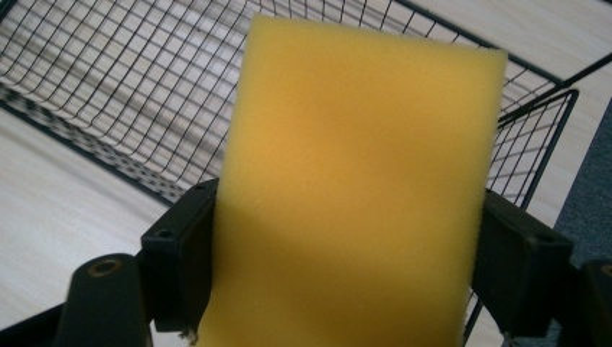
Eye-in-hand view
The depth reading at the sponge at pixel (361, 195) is 8 cm.
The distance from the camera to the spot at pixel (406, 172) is 8 cm.
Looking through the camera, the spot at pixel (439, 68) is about 7 cm away.
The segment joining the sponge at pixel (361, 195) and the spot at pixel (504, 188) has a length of 19 cm.
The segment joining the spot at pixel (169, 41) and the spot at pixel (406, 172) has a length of 23 cm.
